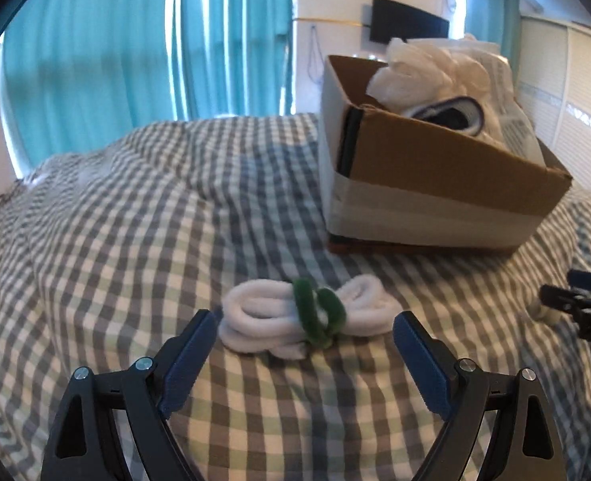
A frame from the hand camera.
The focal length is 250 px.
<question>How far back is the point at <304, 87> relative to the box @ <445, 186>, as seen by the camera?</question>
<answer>152.1cm</answer>
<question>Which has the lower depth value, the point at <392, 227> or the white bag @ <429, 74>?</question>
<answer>the white bag @ <429, 74></answer>
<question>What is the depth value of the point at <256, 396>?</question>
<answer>10.3cm</answer>
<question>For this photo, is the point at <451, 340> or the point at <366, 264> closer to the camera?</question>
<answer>the point at <451, 340></answer>
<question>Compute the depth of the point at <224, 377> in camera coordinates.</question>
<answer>10.1cm</answer>
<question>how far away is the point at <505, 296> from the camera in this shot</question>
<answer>14.6cm</answer>
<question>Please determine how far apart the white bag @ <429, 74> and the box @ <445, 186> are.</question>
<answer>6.8cm</answer>
